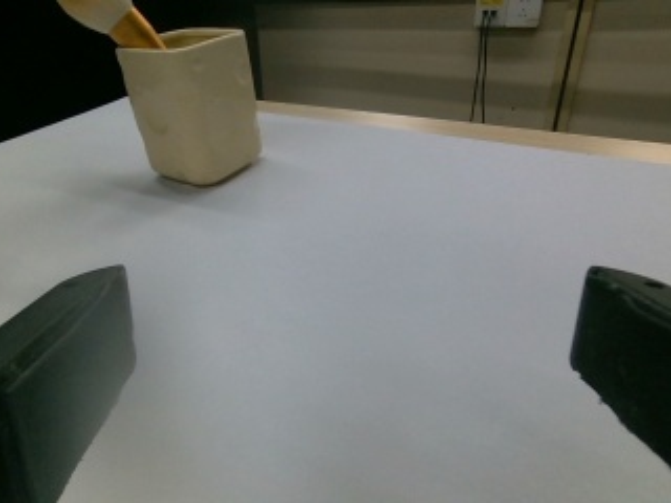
Estimate the distance that separates point <382, 55> and point <577, 434>.
Options: 149.3 cm | 93.8 cm
Answer: 149.3 cm
Is the distance from the camera to point <611, 344> smaller than the distance from the camera to point <498, 51>?
Options: Yes | No
Answer: Yes
From where this photo was taken, how far away is point <630, 30>?
Options: 214.0 cm | 120.5 cm
Answer: 120.5 cm
Roughly how far is point <630, 30> from point <640, 480> in the actual scene?
Options: 139.1 cm | 232.3 cm | 387.7 cm | 83.4 cm
Answer: 139.1 cm
Identify the one closer to the camera: point <382, 55> or point <640, 480>.
Options: point <382, 55> | point <640, 480>
Answer: point <640, 480>
quick q: point <577, 434> under 30 cm from the cam?
Options: Yes | No
Answer: Yes
